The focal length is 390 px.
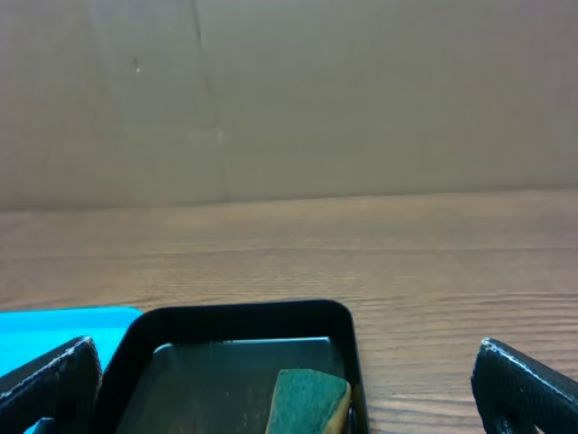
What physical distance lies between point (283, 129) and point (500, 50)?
0.309 meters

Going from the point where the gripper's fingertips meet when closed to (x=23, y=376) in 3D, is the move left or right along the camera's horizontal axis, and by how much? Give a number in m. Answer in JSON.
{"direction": "left", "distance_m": 0.048}

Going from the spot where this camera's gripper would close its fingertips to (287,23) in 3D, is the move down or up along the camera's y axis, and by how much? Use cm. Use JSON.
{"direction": "up", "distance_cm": 29.3}

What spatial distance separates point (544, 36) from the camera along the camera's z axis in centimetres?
50.1

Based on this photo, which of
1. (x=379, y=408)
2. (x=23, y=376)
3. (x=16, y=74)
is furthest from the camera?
(x=16, y=74)

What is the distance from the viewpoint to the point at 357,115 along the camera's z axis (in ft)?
1.870

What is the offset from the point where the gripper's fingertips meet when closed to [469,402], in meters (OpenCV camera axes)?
(0.131, 0.099, 0.187)

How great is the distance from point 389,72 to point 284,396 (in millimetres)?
444

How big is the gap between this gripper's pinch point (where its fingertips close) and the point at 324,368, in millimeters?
241

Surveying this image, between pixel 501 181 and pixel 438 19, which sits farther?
pixel 501 181

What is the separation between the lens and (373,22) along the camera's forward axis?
0.511 metres

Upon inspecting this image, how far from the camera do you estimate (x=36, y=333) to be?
38.9 cm

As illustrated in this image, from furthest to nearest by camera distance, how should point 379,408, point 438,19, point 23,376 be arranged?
1. point 438,19
2. point 379,408
3. point 23,376

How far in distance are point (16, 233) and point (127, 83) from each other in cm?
30.6

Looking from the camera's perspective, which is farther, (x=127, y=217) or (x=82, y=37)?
(x=127, y=217)

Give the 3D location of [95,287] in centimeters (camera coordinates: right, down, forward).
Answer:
(-23.1, 8.4, 46.2)

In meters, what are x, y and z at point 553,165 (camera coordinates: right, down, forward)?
(0.392, -0.076, 0.579)

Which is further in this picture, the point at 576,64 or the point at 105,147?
the point at 105,147

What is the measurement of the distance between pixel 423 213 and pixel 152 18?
1.521 feet

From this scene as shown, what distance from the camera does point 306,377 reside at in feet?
0.902

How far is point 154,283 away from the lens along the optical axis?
45.8cm

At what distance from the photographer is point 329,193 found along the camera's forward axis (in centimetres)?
63.4

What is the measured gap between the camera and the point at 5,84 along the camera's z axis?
595 mm

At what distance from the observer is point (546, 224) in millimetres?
497

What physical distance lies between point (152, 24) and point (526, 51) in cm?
50.4

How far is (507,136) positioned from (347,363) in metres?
0.440

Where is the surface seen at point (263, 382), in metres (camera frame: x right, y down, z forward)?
(-0.021, 0.132, 0.310)
